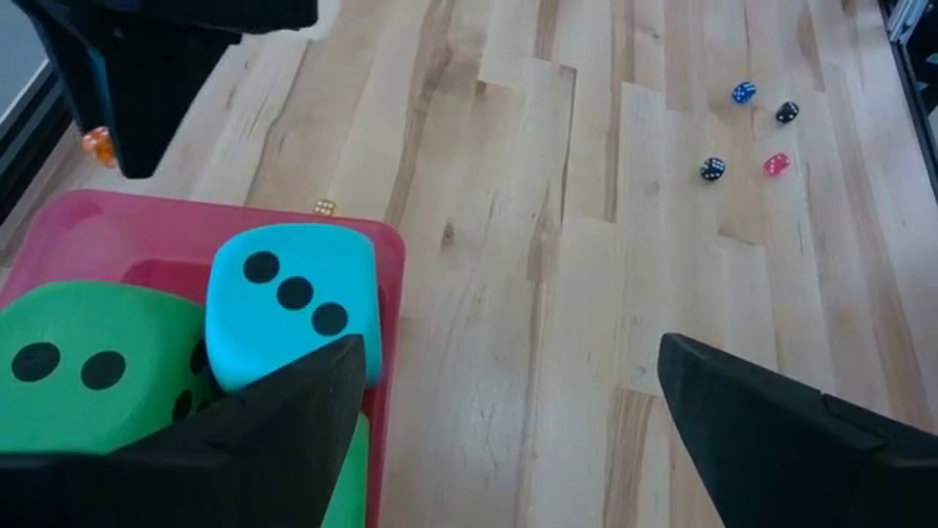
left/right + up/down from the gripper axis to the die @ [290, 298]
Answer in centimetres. left 9.7cm; down 3.5cm
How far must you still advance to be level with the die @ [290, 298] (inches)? approximately 4.4in
